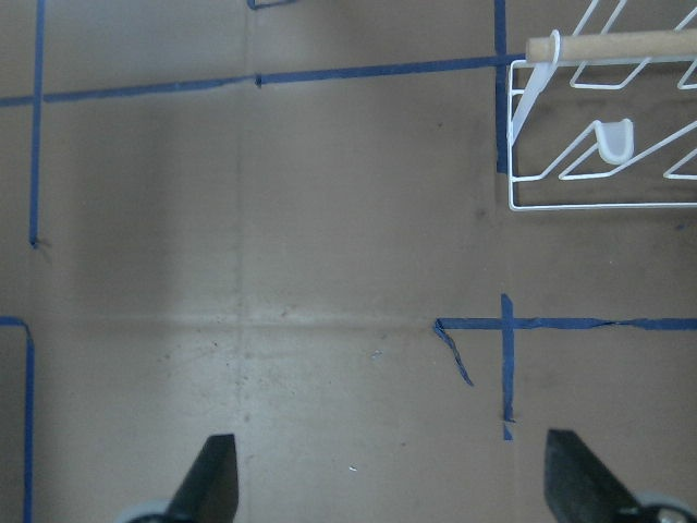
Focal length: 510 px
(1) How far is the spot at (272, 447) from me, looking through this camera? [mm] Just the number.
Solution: 482
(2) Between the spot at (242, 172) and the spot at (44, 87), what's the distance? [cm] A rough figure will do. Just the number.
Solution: 25
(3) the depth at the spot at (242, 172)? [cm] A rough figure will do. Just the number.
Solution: 50
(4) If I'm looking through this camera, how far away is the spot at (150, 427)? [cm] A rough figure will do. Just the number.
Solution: 51
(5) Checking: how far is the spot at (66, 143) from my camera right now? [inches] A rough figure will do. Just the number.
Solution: 21
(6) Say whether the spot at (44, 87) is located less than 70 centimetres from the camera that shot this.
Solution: yes
